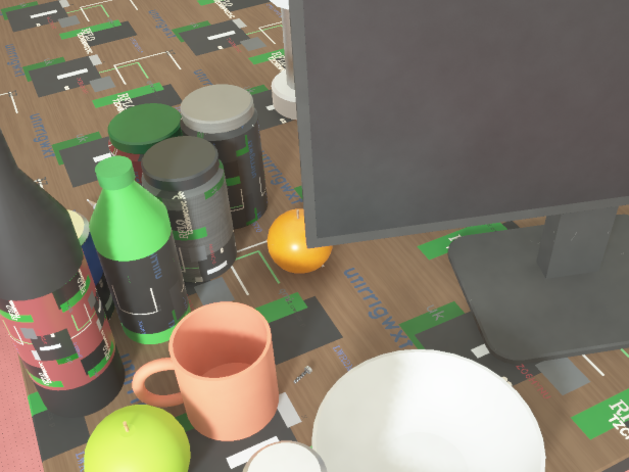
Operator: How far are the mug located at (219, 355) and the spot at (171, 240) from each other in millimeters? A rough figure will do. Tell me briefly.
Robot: Approximately 112 mm.
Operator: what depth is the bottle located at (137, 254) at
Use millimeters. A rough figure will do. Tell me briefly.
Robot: 614 mm, roughly.
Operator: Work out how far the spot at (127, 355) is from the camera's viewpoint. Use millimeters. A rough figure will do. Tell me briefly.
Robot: Close to 682 mm.
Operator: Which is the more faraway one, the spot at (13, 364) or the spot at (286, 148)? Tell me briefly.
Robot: The spot at (13, 364) is deeper.
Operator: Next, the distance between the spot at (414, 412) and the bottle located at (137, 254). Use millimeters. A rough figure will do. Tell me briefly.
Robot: About 270 mm, straight-line.
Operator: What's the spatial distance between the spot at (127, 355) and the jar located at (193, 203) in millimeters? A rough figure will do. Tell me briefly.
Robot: I get 157 mm.
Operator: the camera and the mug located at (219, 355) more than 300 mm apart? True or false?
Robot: true
